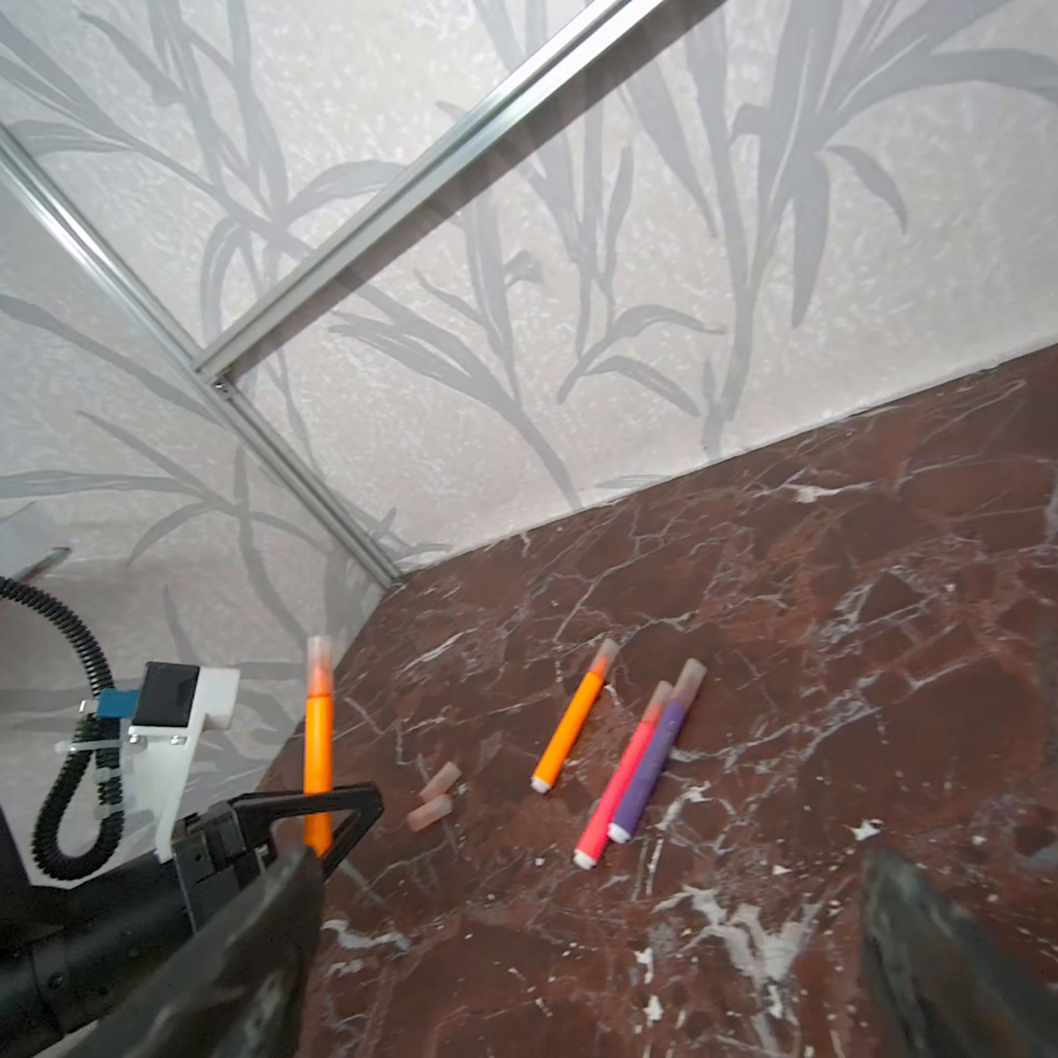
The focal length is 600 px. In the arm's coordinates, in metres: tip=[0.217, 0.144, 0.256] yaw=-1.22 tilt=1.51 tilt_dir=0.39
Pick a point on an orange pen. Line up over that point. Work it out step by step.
Orange pen: at (562, 743)
Spot straight below the gripper: below the image
Offset right in the image ~ -0.165 m
Offset up in the image ~ 0.272 m
Image right, in the arm's axes = (cos(yaw), sin(yaw)) = (cos(-1.22), sin(-1.22)) = (0.344, -0.939)
Image up, in the arm's axes = (-sin(yaw), cos(yaw)) = (0.939, 0.344)
Move = offset right * image right + offset up * image up = -0.165 * (0.344, -0.939) + 0.272 * (0.939, 0.344) = (0.199, 0.249) m
New position = tip + move = (0.217, 0.144) + (0.199, 0.249) = (0.416, 0.393) m
Distance to move = sqrt(0.199**2 + 0.249**2) = 0.319 m
Lined up to begin with (within 0.02 m)? 0.319 >= 0.02, so no
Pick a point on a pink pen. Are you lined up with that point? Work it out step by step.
Pink pen: at (591, 846)
Spot straight below the gripper: below the image
Offset right in the image ~ -0.141 m
Offset up in the image ~ 0.183 m
Image right, in the arm's axes = (cos(yaw), sin(yaw)) = (cos(-1.22), sin(-1.22)) = (0.344, -0.939)
Image up, in the arm's axes = (-sin(yaw), cos(yaw)) = (0.939, 0.344)
Move = offset right * image right + offset up * image up = -0.141 * (0.344, -0.939) + 0.183 * (0.939, 0.344) = (0.123, 0.195) m
New position = tip + move = (0.217, 0.144) + (0.123, 0.195) = (0.340, 0.339) m
Distance to move = sqrt(0.123**2 + 0.195**2) = 0.231 m
Lined up (within 0.02 m)? 0.231 >= 0.02, so no
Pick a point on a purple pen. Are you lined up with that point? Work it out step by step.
Purple pen: at (632, 806)
Spot straight below the gripper: below the image
Offset right in the image ~ -0.108 m
Offset up in the image ~ 0.198 m
Image right, in the arm's axes = (cos(yaw), sin(yaw)) = (cos(-1.22), sin(-1.22)) = (0.344, -0.939)
Image up, in the arm's axes = (-sin(yaw), cos(yaw)) = (0.939, 0.344)
Move = offset right * image right + offset up * image up = -0.108 * (0.344, -0.939) + 0.198 * (0.939, 0.344) = (0.149, 0.170) m
New position = tip + move = (0.217, 0.144) + (0.149, 0.170) = (0.366, 0.314) m
Distance to move = sqrt(0.149**2 + 0.170**2) = 0.226 m
Lined up (within 0.02 m)? 0.226 >= 0.02, so no
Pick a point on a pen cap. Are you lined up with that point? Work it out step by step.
Pen cap: at (690, 677)
Spot straight below the gripper: below the image
Offset right in the image ~ -0.050 m
Offset up in the image ~ 0.277 m
Image right, in the arm's axes = (cos(yaw), sin(yaw)) = (cos(-1.22), sin(-1.22)) = (0.344, -0.939)
Image up, in the arm's axes = (-sin(yaw), cos(yaw)) = (0.939, 0.344)
Move = offset right * image right + offset up * image up = -0.050 * (0.344, -0.939) + 0.277 * (0.939, 0.344) = (0.243, 0.142) m
New position = tip + move = (0.217, 0.144) + (0.243, 0.142) = (0.460, 0.286) m
Distance to move = sqrt(0.243**2 + 0.142**2) = 0.281 m
Lined up (within 0.02 m)? 0.281 >= 0.02, so no
